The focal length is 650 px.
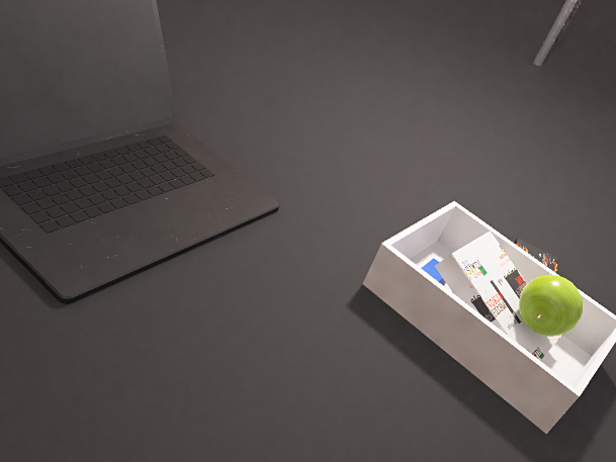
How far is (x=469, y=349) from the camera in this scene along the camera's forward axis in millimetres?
797

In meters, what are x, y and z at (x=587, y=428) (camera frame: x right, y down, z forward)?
(0.352, 0.249, 0.789)

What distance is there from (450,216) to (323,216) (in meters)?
0.196

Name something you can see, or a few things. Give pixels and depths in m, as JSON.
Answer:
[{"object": "laptop", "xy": [66, 127], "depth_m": 0.896}, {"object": "book", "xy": [493, 290], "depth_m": 0.823}]

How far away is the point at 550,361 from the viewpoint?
864mm

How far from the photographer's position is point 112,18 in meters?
0.928

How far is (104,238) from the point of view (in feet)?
2.591

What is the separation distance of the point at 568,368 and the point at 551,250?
11.44 inches

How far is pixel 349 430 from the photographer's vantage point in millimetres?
687

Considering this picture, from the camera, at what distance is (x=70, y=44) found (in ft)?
2.904

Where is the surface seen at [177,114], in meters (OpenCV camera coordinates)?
(-0.213, -0.191, 1.079)

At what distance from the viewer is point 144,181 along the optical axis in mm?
895

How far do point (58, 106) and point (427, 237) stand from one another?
542 mm

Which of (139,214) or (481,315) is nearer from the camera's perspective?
(481,315)

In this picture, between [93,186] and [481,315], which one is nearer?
[481,315]

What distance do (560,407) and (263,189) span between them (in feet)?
1.695

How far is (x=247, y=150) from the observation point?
105.8cm
